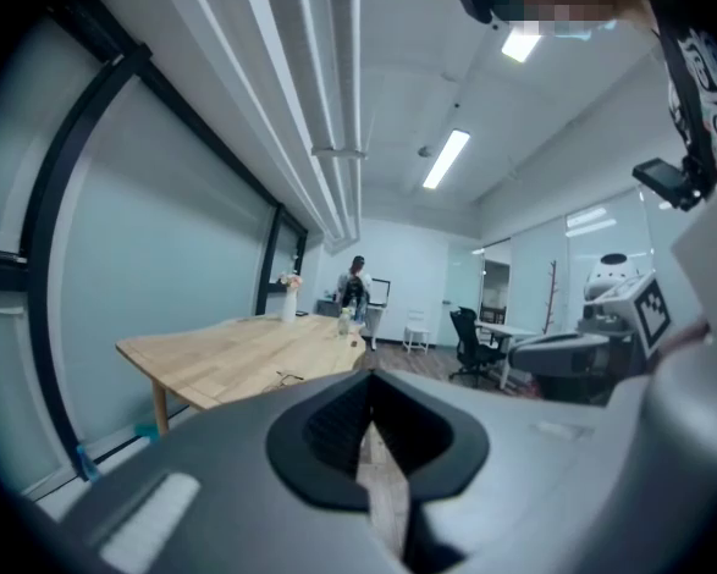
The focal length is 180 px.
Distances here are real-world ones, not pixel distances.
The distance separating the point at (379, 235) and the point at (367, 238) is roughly 0.29 m.
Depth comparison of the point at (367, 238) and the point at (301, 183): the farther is the point at (367, 238).
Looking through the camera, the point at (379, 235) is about 4.06 m away.
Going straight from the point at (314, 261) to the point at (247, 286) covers 1.39 m.
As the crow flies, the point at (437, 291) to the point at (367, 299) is 2.10 m.
